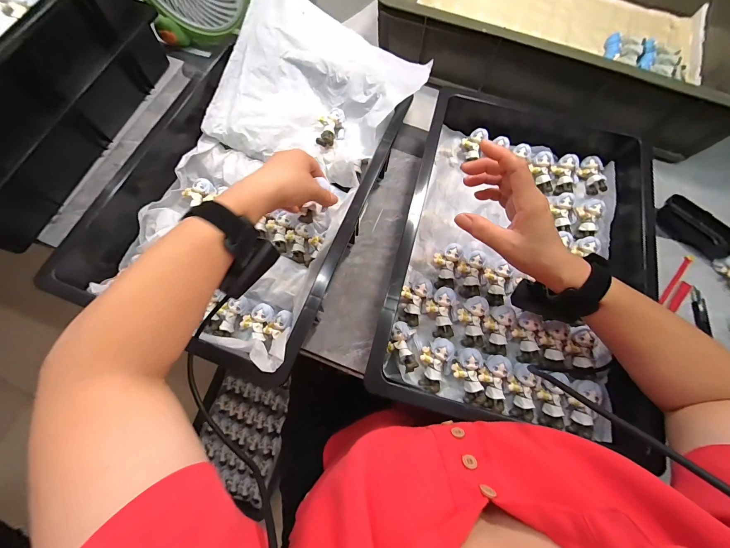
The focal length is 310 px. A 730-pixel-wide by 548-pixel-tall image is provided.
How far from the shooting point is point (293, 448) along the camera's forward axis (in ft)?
1.497

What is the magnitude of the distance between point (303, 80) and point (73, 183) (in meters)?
0.389

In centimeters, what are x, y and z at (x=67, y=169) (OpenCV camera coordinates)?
(-44.1, -15.5, 45.9)

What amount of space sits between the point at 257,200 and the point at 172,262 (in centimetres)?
8.9

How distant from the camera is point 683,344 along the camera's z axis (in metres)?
0.283

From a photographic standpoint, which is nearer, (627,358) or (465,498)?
(465,498)

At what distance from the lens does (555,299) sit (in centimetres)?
33.2

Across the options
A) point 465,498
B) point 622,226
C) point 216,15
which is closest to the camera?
point 465,498

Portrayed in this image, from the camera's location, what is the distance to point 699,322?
0.423 m

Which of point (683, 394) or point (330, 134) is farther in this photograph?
point (330, 134)

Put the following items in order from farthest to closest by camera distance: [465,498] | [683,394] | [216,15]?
[216,15] → [683,394] → [465,498]

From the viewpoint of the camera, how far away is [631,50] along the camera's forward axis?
0.566m

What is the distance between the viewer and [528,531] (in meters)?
0.206

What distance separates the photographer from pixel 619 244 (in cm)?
42.8

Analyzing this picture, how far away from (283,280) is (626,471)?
379mm

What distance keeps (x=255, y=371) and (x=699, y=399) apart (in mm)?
415

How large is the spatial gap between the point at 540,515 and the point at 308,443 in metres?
0.348

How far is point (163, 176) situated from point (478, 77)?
56.0 centimetres

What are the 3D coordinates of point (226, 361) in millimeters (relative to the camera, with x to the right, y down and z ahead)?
(-144, 92, 324)

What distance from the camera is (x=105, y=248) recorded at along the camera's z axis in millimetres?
438

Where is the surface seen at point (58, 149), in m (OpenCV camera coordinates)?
(-0.428, -0.173, 0.432)

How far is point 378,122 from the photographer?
1.418 ft

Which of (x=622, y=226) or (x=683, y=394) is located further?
(x=622, y=226)
